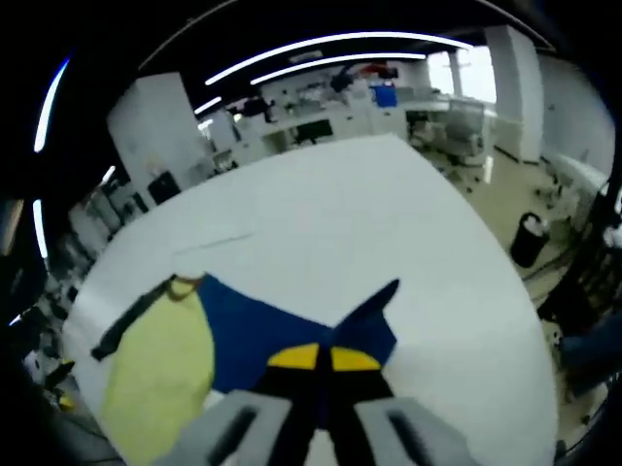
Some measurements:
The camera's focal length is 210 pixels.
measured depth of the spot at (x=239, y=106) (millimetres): 3542
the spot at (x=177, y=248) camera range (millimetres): 499
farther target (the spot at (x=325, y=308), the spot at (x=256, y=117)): spot at (x=256, y=117)
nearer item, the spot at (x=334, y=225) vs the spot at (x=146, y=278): spot at (x=334, y=225)
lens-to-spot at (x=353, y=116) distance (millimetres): 1761
